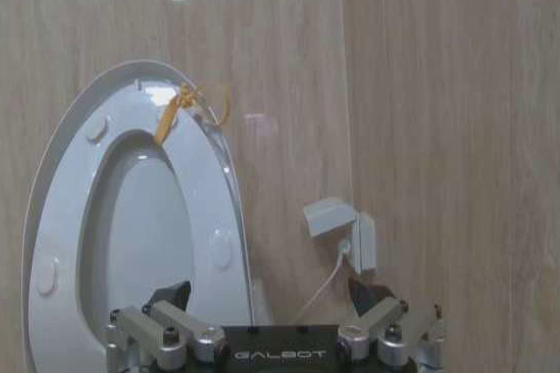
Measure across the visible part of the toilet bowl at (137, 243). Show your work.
Physical size ≈ 38.5 cm
Edges: (23, 249), (244, 238)
Apparent size = √((244 - 23)² + (249 - 238)²) = 221 px
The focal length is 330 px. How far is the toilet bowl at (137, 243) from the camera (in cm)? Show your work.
Depth = focal length × physical size / apparent size = 330 × 38.5 / 221 = 57.5 cm
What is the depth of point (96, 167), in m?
0.592
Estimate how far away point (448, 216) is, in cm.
51.4
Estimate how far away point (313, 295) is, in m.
0.885
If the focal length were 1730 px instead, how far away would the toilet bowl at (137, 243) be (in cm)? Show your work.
Depth = focal length × physical size / apparent size = 1730 × 38.5 / 221 = 301.4 cm
